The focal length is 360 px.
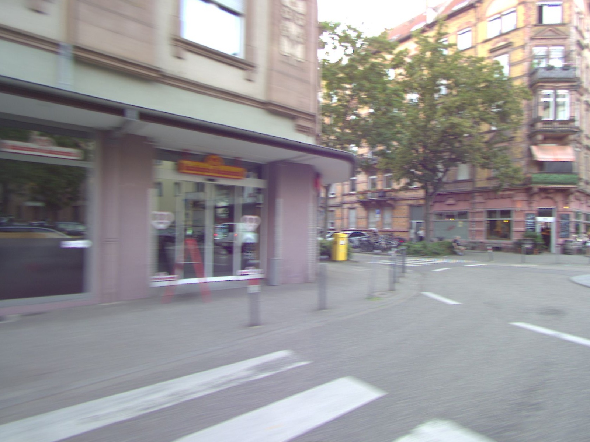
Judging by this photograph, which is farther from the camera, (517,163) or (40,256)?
(517,163)

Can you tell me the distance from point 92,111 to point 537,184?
89.8 ft

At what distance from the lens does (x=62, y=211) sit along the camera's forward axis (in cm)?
1644

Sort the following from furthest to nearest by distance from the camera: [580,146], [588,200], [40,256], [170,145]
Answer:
[588,200] > [580,146] > [170,145] > [40,256]

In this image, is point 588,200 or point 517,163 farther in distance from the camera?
point 588,200

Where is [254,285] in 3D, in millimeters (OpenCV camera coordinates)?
(-968, 1513, 8947)

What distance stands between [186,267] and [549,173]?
24.5 meters

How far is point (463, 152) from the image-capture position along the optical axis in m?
23.5

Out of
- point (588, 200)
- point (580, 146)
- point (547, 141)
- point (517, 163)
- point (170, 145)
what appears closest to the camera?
point (170, 145)

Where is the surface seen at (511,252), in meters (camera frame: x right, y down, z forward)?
(13.69, 1.91, 22.08)

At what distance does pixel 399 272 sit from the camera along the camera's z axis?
38.6 feet

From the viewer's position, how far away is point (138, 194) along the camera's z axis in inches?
275

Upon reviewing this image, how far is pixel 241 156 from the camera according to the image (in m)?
8.97

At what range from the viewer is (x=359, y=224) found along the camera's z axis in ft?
121

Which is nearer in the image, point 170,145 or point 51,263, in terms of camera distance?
point 51,263

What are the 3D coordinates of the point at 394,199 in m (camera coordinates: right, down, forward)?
(9.32, -1.89, 33.43)

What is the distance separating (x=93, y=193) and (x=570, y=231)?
3139cm

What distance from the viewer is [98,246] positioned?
656cm

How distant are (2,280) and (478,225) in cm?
2806

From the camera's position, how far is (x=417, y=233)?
97.6 feet

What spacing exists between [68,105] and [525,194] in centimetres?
2710

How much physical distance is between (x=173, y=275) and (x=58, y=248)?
2268mm

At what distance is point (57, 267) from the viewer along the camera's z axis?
20.5 feet
